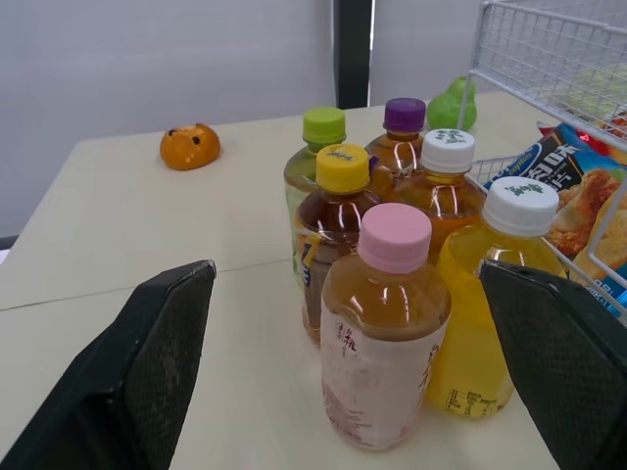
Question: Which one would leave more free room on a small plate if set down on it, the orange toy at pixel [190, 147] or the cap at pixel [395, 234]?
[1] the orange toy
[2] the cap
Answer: [2]

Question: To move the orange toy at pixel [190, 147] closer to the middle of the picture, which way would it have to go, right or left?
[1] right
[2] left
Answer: [1]

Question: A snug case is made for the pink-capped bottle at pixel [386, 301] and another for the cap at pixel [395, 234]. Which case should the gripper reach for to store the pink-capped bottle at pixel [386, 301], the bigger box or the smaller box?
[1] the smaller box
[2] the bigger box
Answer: [2]

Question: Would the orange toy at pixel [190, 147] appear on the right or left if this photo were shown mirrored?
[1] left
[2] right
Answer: [2]

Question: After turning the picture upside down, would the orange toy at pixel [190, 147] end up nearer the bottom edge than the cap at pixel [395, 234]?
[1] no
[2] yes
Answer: [2]

